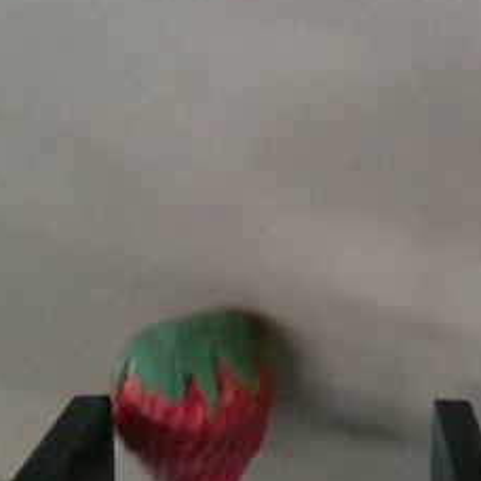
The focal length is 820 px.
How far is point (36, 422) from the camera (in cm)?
18.7
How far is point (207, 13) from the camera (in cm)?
15.8
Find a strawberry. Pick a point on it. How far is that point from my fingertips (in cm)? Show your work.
Where the fingertips would meet: pixel (278, 437), depth ≈ 16.4 cm
Strawberry: pixel (193, 380), depth ≈ 14.8 cm
Forward = object depth - fingertip depth = 14.8 - 16.4 = -1.6 cm
Right of the fingertips ≈ -1.5 cm
Down from the fingertips ≈ -1.6 cm
Total distance = √(forward² + right² + down²) = √((-1.6)² + (-1.5)² + (-1.6)²) = 2.7 cm
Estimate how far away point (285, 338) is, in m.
0.170
